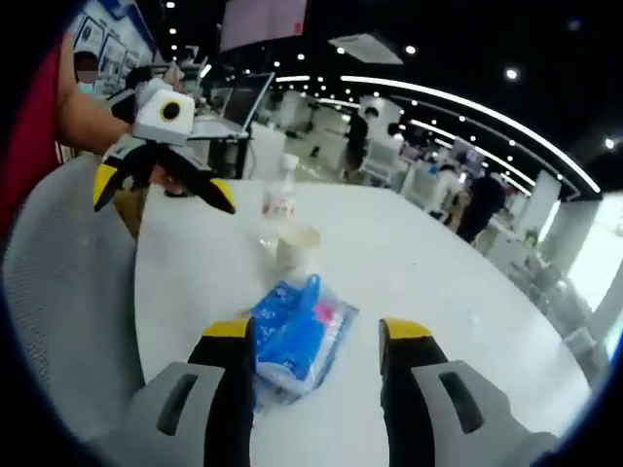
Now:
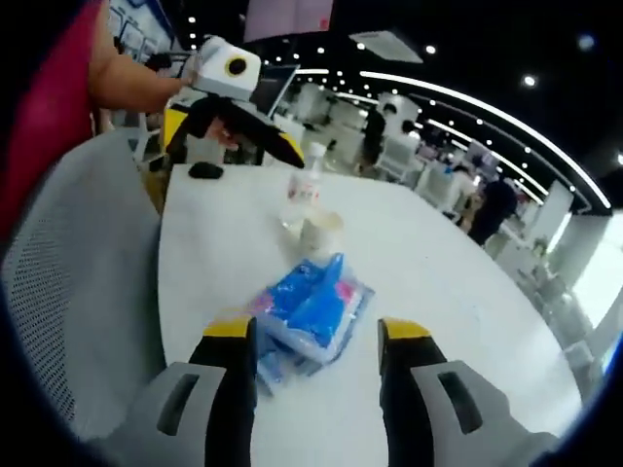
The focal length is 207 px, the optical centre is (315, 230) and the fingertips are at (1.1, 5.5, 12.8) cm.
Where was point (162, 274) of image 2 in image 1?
[138, 300]
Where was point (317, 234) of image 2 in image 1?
[293, 254]
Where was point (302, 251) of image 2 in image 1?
[278, 271]
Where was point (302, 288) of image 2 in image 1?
[278, 313]
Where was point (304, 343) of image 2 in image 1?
[278, 377]
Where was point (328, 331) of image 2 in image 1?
[307, 359]
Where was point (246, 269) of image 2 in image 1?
[222, 293]
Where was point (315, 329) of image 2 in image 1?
[292, 358]
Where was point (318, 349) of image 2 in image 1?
[295, 382]
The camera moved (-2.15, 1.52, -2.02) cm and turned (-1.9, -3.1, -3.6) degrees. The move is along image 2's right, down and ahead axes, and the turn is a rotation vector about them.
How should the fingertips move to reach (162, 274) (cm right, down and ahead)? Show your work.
In image 1: (138, 300)
Lens distortion: too large to triangulate
Estimated depth ~ 23.0 cm
Right of the camera ~ -21.8 cm
Down from the camera ~ 6.4 cm
Offset = (right, down, depth) - fingertips = (-21.8, 6.4, 23.0) - (1.1, 5.5, 12.8) = (-22.9, 0.9, 10.2) cm
If I closed now, would that point be between the fingertips? no
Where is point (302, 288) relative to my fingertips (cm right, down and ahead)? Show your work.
In image 1: (278, 313)
Lens distortion: too large to triangulate
Estimated depth ~ 25.0 cm
Right of the camera ~ -1.6 cm
Down from the camera ~ 7.3 cm
Offset = (right, down, depth) - fingertips = (-1.6, 7.3, 25.0) - (1.1, 5.5, 12.8) = (-2.7, 1.8, 12.2) cm
If I closed now, would that point be between the fingertips? no
